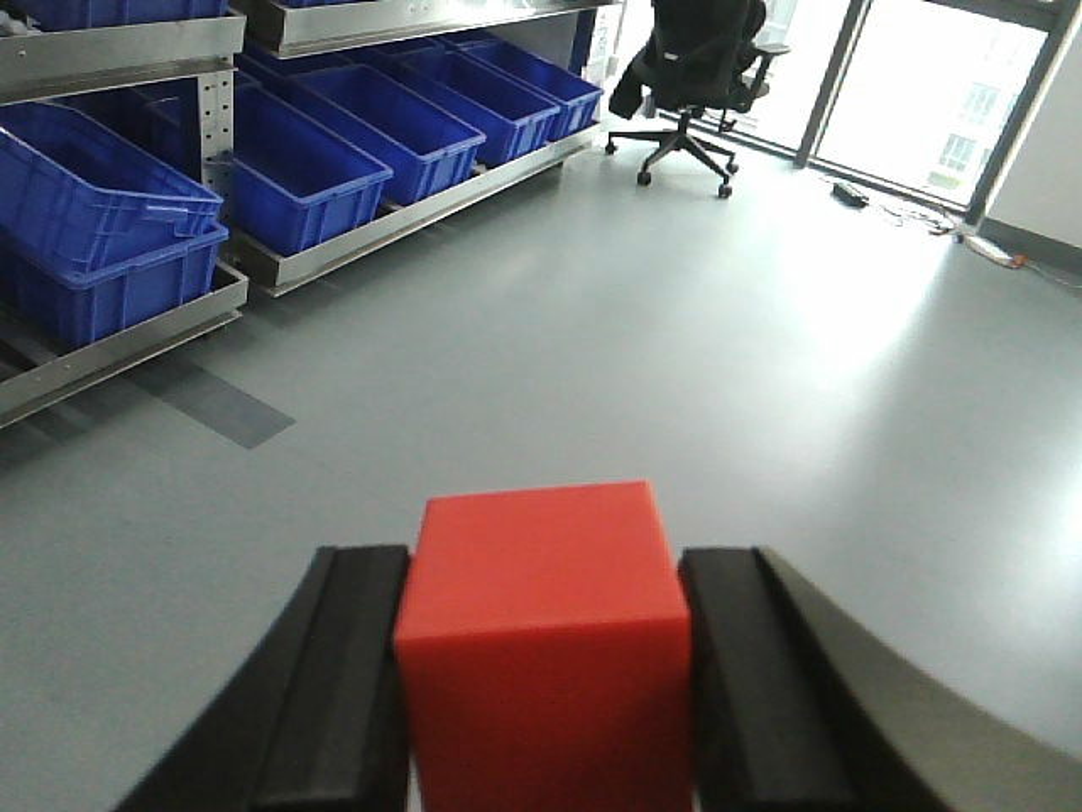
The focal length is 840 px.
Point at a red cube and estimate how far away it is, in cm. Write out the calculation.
Pixel: (543, 635)
Edges: (396, 650), (688, 646)
Apparent size = √((688 - 396)² + (650 - 646)²) = 292 px
Real size ≈ 3.2 cm
Depth = focal length × real size / apparent size = 840 × 3.2 / 292 = 9.2 cm
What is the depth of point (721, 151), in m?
3.85
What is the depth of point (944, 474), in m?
2.07
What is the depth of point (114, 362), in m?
1.62
